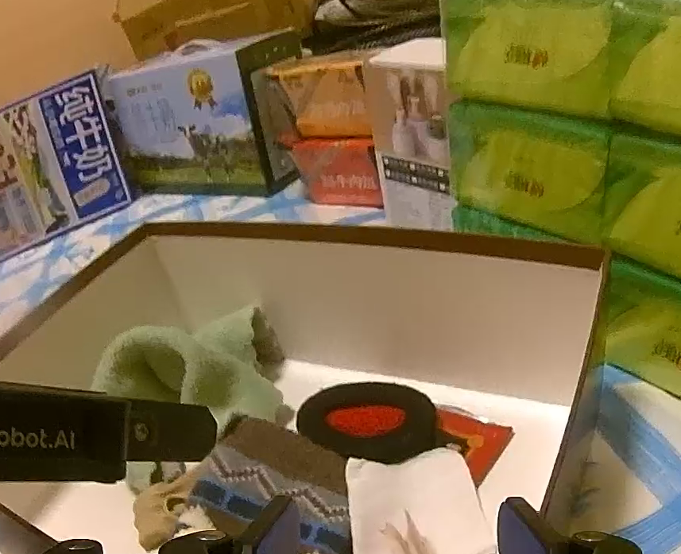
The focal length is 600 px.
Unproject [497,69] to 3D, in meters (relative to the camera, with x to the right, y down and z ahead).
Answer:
(0.100, -0.140, 0.368)

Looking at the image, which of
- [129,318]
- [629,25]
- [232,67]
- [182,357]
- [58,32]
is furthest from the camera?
[58,32]

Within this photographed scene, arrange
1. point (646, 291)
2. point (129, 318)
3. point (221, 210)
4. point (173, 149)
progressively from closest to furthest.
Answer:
point (646, 291), point (129, 318), point (221, 210), point (173, 149)

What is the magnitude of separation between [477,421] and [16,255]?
0.78 m

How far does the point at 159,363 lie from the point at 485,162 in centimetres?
26.3

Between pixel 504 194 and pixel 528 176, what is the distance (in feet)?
0.09

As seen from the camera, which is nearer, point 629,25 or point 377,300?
point 629,25

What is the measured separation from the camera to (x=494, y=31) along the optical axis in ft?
1.18

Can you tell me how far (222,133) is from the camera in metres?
0.76

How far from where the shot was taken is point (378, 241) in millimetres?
354

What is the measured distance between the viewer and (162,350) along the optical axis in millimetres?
373

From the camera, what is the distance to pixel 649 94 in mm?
287

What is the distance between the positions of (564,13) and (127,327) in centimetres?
37.4

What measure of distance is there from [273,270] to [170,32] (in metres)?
1.14

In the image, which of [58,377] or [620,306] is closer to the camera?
[620,306]

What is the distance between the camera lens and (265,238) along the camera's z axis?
397mm

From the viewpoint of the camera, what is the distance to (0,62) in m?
1.37

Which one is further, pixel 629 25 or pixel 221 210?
pixel 221 210

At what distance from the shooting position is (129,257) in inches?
17.22

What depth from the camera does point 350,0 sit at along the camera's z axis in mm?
1272

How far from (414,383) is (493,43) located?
236 mm

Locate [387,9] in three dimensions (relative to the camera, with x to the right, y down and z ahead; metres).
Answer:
(0.093, -0.612, 1.255)

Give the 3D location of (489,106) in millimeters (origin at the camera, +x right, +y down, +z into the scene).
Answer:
(99, -119, 387)
